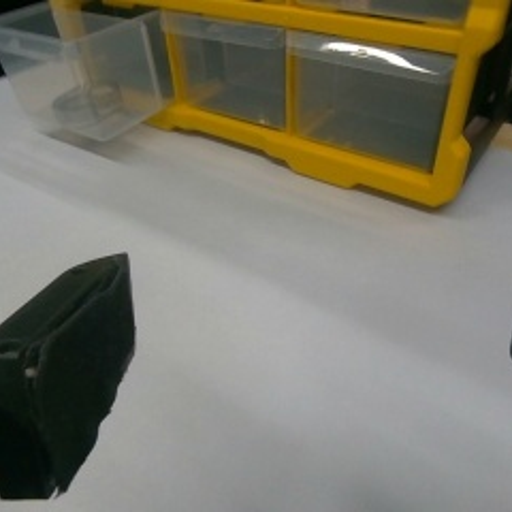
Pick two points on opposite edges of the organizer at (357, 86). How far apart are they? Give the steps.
Physical span ≈ 32.6 cm
Opposite edges: (88, 103), (506, 103)
Apparent span = 506 - 88 = 418 px
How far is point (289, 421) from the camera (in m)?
0.215
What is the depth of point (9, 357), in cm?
6.0
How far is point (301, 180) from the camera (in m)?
0.373
